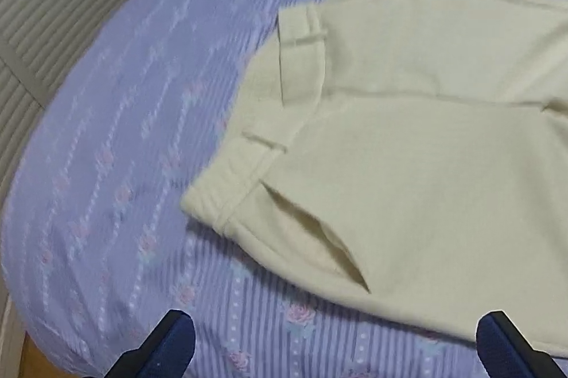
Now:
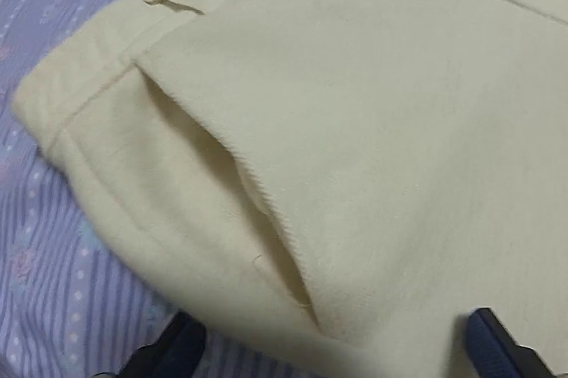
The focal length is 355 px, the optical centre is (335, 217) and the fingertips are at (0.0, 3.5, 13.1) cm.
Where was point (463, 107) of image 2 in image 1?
[428, 181]
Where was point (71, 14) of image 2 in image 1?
[173, 133]
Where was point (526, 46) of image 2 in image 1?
[463, 132]
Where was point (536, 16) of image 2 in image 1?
[470, 107]
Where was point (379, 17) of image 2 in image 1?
[378, 134]
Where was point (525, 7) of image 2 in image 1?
[463, 102]
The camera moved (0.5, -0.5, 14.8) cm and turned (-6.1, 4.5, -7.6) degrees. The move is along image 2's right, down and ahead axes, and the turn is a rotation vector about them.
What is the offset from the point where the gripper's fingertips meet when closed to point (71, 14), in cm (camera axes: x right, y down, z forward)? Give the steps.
In image 1: (173, 133)
Lens distortion: too large to triangulate
Depth by eye ≈ 16.2 cm
Right of the camera ≈ -18.2 cm
Down from the camera ≈ -14.0 cm
Offset = (right, down, depth) - fingertips = (-18.2, -14.0, 16.2) - (0.0, 3.5, 13.1) = (-18.2, -17.5, 3.1) cm
Would closing now pinch that exact spot? no
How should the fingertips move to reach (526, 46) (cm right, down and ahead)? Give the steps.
In image 1: (463, 132)
Lens distortion: too large to triangulate
Depth by eye ≈ 15.0 cm
Right of the camera ≈ 10.0 cm
Down from the camera ≈ -8.9 cm
Offset = (right, down, depth) - fingertips = (10.0, -8.9, 15.0) - (0.0, 3.5, 13.1) = (10.0, -12.4, 1.9) cm
Would closing now pinch that exact spot? no
